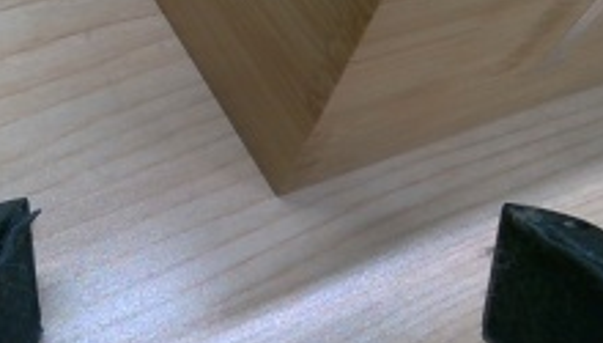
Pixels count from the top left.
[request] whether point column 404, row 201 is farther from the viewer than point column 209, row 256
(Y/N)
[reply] Y
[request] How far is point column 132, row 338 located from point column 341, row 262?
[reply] approx. 4.4cm
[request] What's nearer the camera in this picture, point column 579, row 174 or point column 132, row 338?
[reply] point column 132, row 338
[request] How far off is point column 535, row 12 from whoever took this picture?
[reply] approx. 11.9cm
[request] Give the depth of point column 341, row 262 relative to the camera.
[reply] approx. 12.0cm
